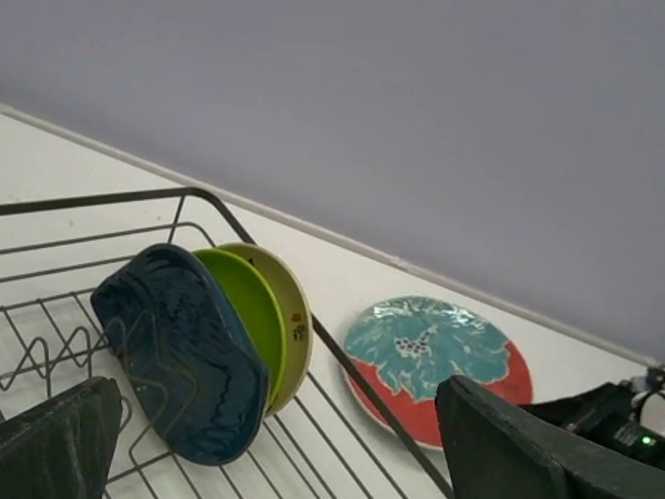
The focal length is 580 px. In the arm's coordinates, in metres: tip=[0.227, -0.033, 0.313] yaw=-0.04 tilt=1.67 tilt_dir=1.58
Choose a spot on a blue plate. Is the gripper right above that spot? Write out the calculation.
Blue plate: pixel (176, 334)
Where the gripper would land: below the image
Error right in the image ≈ 0.000 m
Error up in the image ≈ 0.193 m
Image right, in the arm's axes = (cos(yaw), sin(yaw)) = (cos(-0.04), sin(-0.04)) = (0.999, -0.040)
Image up, in the arm's axes = (-sin(yaw), cos(yaw)) = (0.040, 0.999)
Move = error right * image right + error up * image up = 0.000 * (0.999, -0.040) + 0.193 * (0.040, 0.999) = (0.008, 0.193) m
Goal = tip + move = (0.227, -0.033) + (0.008, 0.193) = (0.235, 0.160) m
Length of the move = sqrt(0.008^2 + 0.193^2) = 0.193 m
Lined up (within 0.02 m)? 0.193 >= 0.02, so no
